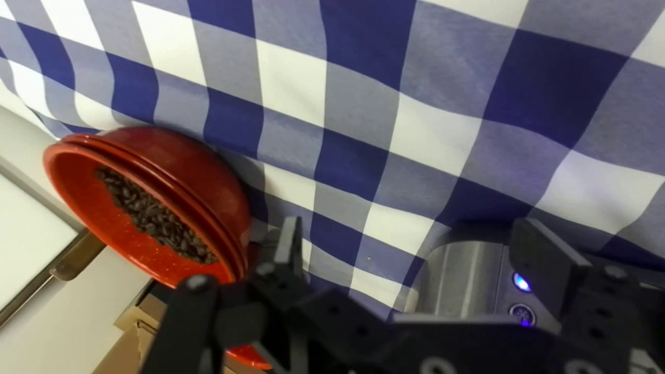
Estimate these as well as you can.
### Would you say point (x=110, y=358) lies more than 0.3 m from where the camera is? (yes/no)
yes

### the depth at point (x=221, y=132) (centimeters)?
That's 25.8 cm.

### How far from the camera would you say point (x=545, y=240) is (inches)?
I'd estimate 5.4 in.

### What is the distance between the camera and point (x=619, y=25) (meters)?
Maybe 0.130 m.

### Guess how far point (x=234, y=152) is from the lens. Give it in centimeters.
26.7 cm, roughly.

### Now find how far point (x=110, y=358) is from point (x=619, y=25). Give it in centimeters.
About 88.7 cm.

